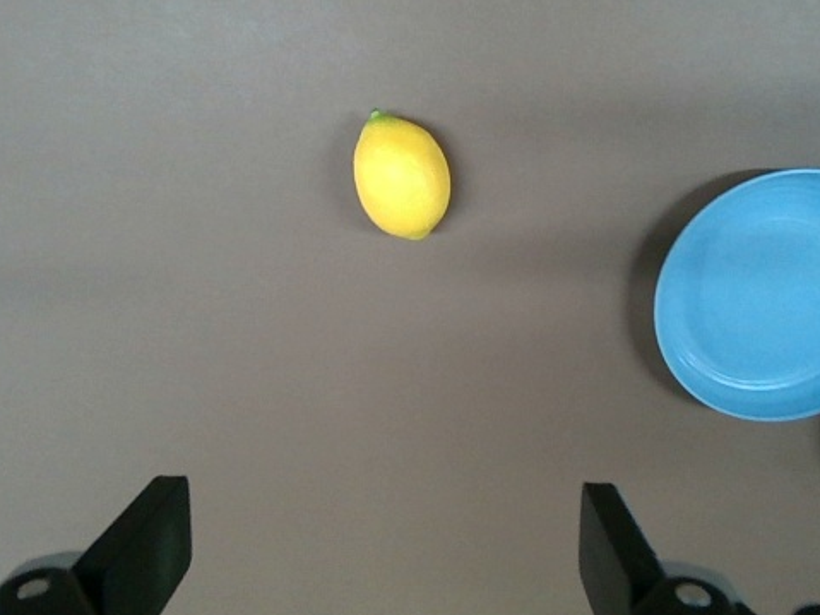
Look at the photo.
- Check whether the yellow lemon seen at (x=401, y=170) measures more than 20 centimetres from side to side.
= No.
